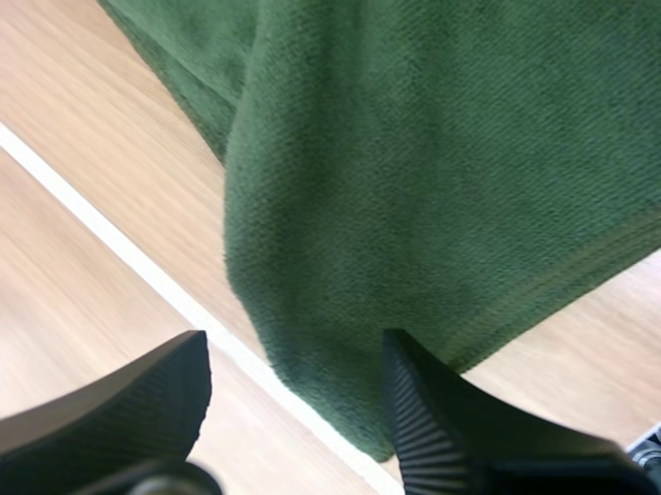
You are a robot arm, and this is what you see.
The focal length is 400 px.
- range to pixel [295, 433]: 8.0 inches.
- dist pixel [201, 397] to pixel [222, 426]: 4.8 inches.
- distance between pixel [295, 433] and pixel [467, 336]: 4.1 inches.
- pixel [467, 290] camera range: 6.3 inches.
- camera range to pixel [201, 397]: 4.4 inches.
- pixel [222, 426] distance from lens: 8.5 inches.
